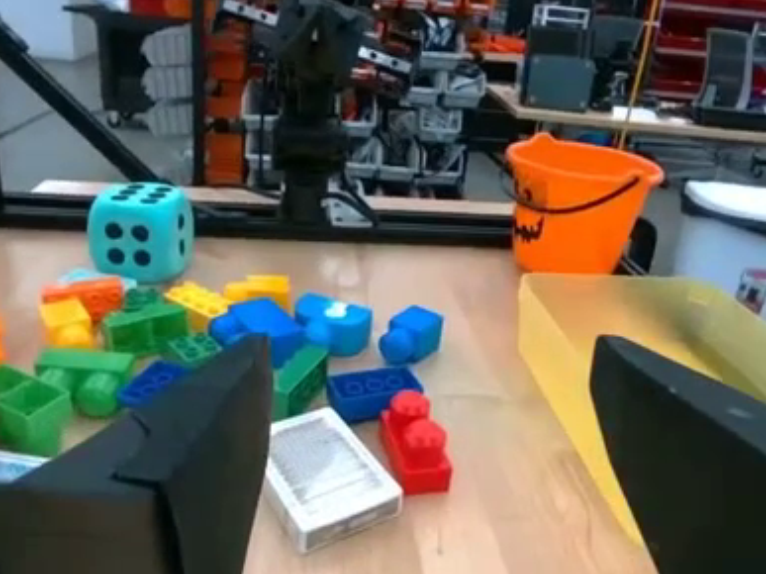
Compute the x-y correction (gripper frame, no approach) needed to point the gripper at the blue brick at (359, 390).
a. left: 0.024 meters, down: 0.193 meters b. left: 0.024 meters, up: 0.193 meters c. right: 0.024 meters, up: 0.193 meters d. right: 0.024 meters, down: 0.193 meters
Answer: a. left: 0.024 meters, down: 0.193 meters
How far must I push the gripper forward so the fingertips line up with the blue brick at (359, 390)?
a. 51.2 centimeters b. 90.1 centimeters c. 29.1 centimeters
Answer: c. 29.1 centimeters
